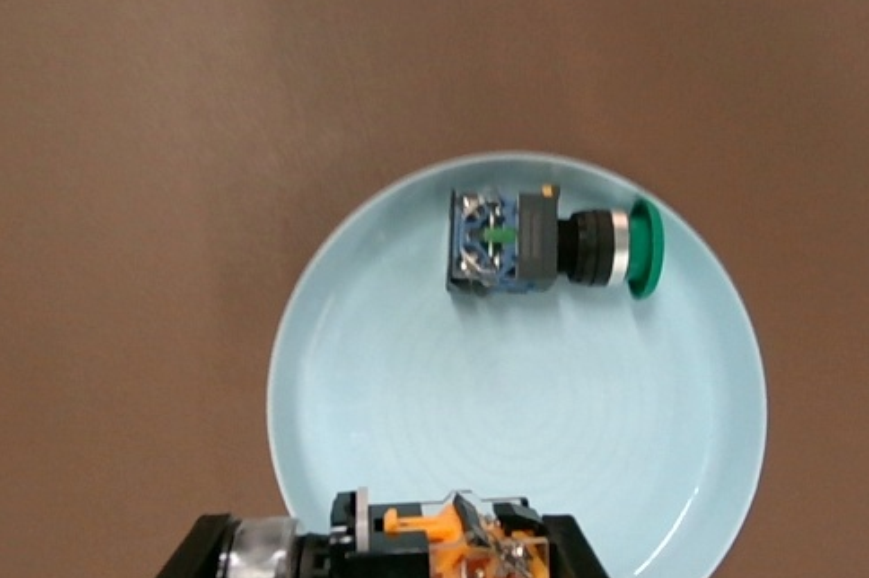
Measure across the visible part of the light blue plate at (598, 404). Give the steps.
Physical span: about 18.2 cm
Edges: (285, 316), (765, 403)
Span in the image = sqrt((765 - 285)^2 + (403 - 316)^2) = 488 px
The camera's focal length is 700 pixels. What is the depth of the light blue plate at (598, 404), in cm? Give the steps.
Distance = focal length * physical span / span in the image = 700 * 18.2 / 488 = 26.1 cm
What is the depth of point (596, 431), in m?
0.269
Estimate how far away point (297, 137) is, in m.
0.282
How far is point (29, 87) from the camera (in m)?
0.277
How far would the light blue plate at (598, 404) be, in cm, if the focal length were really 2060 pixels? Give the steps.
Distance = focal length * physical span / span in the image = 2060 * 18.2 / 488 = 76.8 cm
